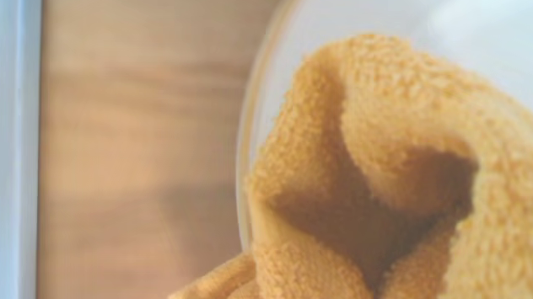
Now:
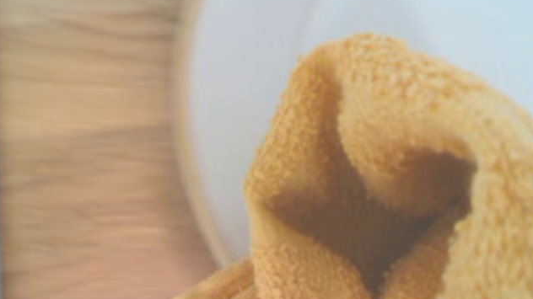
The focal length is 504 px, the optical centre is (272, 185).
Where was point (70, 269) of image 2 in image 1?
out of view
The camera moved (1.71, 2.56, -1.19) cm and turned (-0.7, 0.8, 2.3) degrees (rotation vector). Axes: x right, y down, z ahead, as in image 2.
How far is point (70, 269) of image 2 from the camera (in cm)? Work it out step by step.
In image 1: out of view, so can't triangulate
Depth by eye ≈ 20.5 cm
